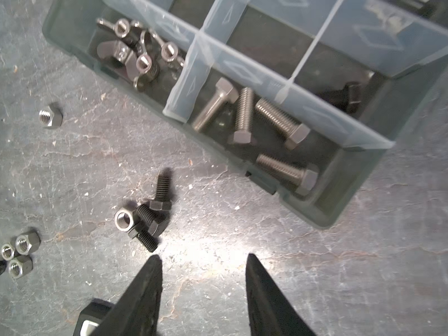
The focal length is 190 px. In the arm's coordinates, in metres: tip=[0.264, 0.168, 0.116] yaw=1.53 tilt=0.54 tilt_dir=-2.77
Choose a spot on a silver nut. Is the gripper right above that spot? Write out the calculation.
Silver nut: pixel (123, 220)
Going straight down, the gripper lands at: (224, 215)
Gap right in the picture ≈ -0.113 m
Gap up in the picture ≈ -0.009 m
Picture right, in the arm's axes = (cos(yaw), sin(yaw)) = (cos(1.53), sin(1.53)) = (0.041, 0.999)
Picture up, in the arm's axes = (-sin(yaw), cos(yaw)) = (-0.999, 0.041)
Move = gap right × picture right + gap up × picture up = -0.113 × (0.041, 0.999) + (-0.009) × (-0.999, 0.041) = (0.004, -0.113) m
New position = tip + move = (0.264, 0.168) + (0.004, -0.113) = (0.268, 0.055) m
Distance to move = √(0.004² + (-0.113)²) = 0.113 m
Lined up (within 0.02 m)? 0.113 ≥ 0.02, so no
